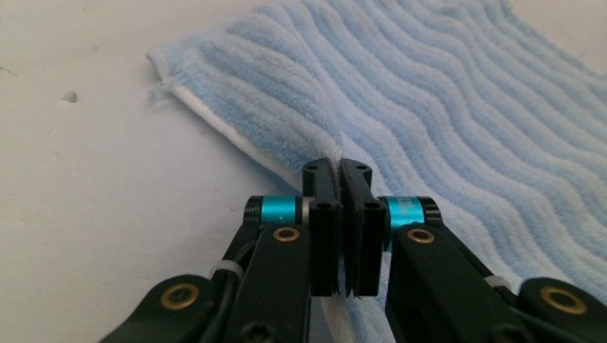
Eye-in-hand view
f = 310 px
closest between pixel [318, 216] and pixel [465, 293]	pixel [465, 293]
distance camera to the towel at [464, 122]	17.1cm
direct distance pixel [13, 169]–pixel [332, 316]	12.7cm
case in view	N
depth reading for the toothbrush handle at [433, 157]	not in the image
